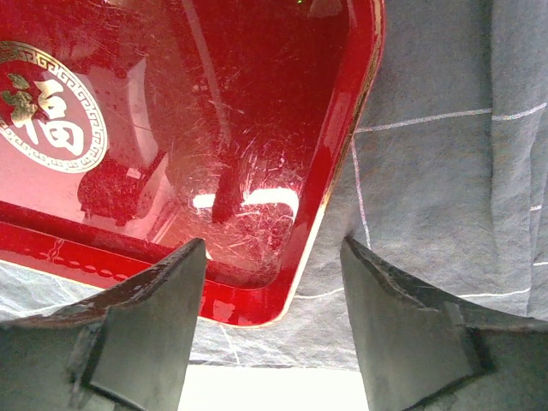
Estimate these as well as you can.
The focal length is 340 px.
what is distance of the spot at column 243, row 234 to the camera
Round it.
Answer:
6 in
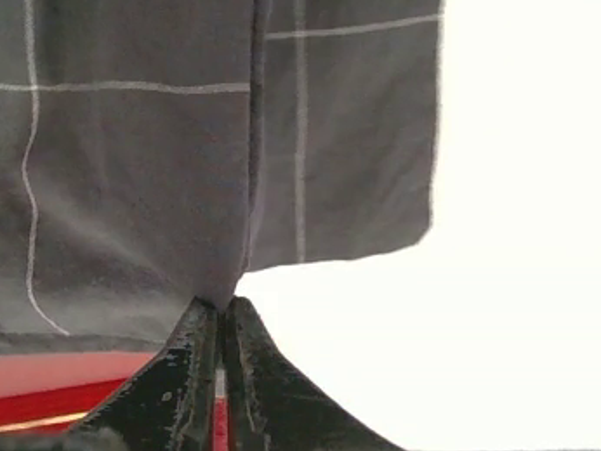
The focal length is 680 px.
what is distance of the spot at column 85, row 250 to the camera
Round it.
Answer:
7 in
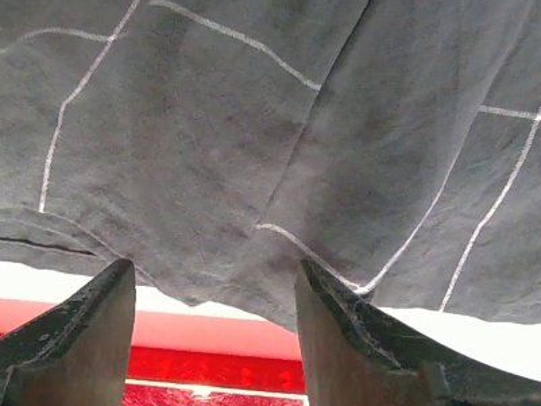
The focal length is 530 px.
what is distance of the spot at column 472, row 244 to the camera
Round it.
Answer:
7 in
